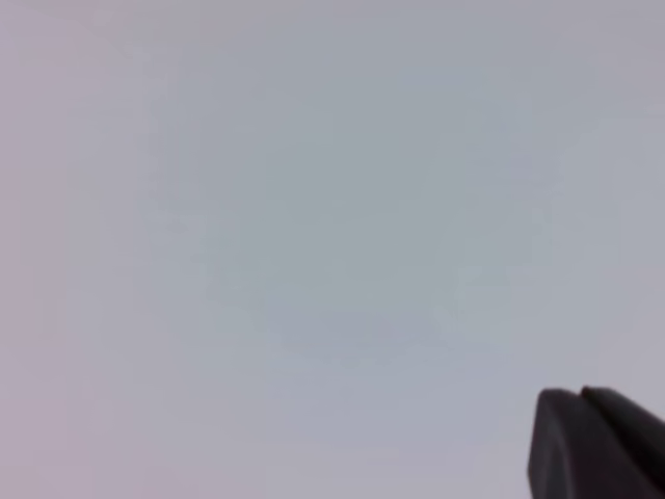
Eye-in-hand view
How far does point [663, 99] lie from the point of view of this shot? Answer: About 41.2 cm from the camera.
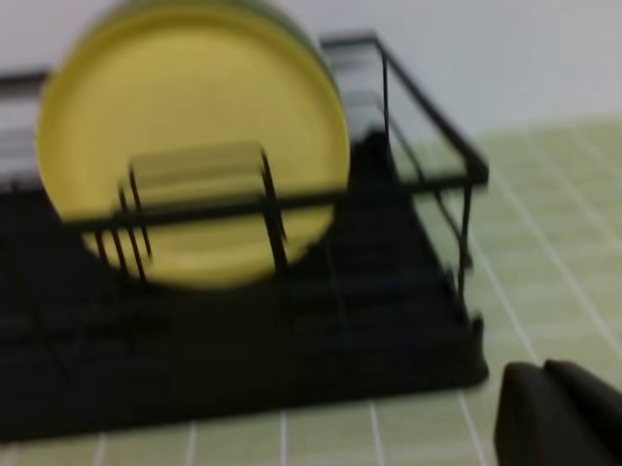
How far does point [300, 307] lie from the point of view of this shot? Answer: About 42.7 cm from the camera.
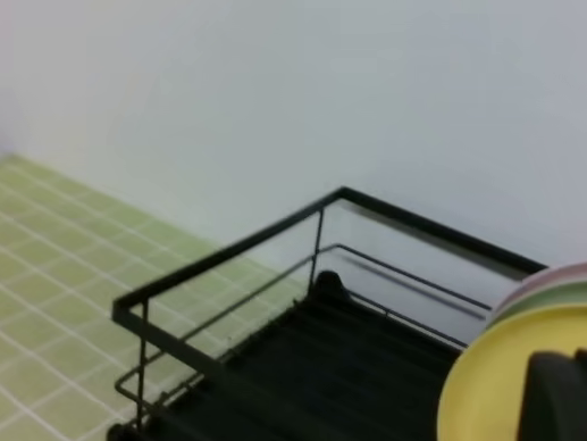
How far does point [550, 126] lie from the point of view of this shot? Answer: About 50.6 cm from the camera.
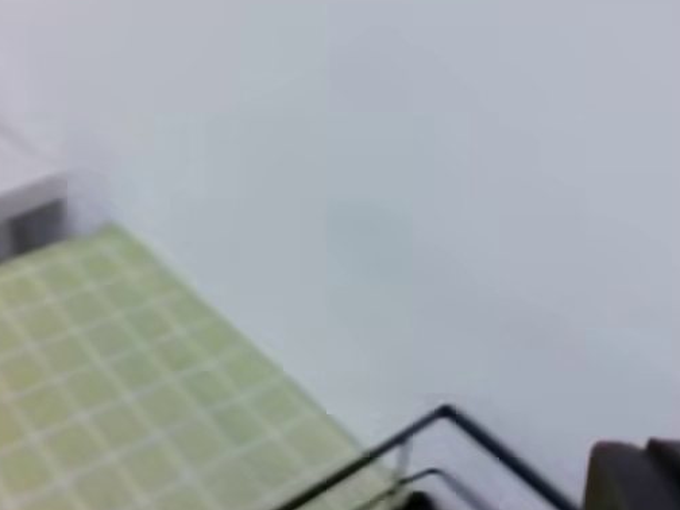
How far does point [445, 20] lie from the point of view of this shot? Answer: About 43.2 cm from the camera.
